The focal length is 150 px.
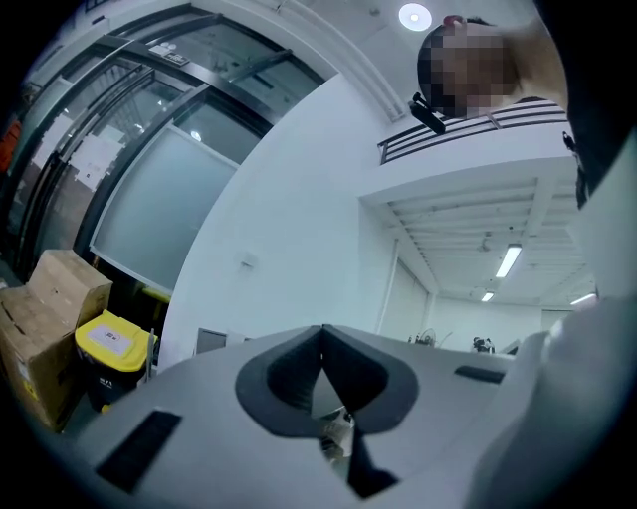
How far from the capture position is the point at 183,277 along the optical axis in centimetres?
68.0

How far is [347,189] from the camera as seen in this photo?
1511mm

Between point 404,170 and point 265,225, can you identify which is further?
point 404,170

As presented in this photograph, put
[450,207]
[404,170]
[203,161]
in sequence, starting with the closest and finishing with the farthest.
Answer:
[203,161] < [404,170] < [450,207]

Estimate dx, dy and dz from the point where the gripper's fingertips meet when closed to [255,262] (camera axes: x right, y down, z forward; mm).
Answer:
(-431, 10, 847)

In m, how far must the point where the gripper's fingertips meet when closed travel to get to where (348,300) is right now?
1.519

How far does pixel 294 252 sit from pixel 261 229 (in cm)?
29.8

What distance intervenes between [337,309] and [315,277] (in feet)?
1.471

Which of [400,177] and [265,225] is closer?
[265,225]

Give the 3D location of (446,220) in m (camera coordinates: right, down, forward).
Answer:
(1.704, -0.446, 1.636)

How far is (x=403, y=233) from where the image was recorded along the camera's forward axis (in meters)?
2.238

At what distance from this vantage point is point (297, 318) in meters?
1.145

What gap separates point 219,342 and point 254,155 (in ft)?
3.726

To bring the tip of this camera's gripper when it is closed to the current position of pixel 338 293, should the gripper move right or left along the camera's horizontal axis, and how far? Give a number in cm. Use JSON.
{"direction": "right", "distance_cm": 18.7}

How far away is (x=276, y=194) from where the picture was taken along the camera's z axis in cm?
103.4

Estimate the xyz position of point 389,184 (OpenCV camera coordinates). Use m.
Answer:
(0.694, -0.680, 1.323)

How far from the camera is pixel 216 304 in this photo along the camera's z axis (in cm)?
79.6

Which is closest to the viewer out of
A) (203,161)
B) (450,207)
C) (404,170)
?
(203,161)

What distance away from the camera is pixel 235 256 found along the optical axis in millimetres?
877

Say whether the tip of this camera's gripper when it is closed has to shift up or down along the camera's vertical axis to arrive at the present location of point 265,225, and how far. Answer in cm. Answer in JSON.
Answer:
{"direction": "up", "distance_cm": 24.8}

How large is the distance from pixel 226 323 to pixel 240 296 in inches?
7.92

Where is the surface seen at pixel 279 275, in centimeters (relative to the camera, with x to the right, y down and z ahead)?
(-28.7, 16.3, 106.0)

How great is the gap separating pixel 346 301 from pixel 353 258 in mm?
456

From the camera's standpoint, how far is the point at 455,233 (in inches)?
69.17

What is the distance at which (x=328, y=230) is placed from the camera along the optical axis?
134.6cm

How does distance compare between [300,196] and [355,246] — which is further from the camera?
[355,246]

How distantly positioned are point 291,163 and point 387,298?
6.753 ft
